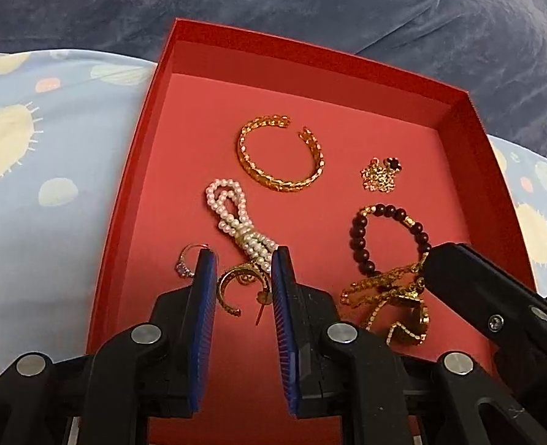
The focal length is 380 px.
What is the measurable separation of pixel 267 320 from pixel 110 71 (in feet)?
0.67

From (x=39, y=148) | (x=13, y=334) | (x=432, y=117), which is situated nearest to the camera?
(x=13, y=334)

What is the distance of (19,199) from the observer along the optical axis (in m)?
0.18

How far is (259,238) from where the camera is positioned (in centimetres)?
20.4

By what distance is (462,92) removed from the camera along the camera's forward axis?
27.3cm

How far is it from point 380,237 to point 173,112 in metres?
0.16

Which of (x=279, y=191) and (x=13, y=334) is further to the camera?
(x=279, y=191)

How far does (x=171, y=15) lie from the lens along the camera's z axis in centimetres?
57.8

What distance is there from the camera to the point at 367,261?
22.6cm

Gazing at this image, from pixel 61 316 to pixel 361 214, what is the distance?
18.6 centimetres

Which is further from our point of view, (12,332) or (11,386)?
(12,332)

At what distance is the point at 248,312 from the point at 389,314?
0.09 metres

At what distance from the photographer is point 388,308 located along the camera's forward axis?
8.63 inches

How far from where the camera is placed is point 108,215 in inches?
7.70

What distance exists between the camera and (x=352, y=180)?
0.846 feet

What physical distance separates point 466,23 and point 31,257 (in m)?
0.83

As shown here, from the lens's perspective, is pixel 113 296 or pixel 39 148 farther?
pixel 39 148

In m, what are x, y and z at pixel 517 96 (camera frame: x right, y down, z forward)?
(0.609, -0.282, 0.760)

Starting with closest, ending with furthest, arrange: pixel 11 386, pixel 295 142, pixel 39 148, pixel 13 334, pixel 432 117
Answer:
pixel 11 386 < pixel 13 334 < pixel 39 148 < pixel 295 142 < pixel 432 117

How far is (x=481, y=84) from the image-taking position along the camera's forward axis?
72.9 centimetres

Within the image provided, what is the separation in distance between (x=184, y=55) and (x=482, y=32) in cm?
71.5

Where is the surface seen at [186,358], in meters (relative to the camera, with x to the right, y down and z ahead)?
(-0.018, 0.030, 0.078)

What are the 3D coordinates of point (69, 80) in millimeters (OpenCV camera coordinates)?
(-144, -96, 226)
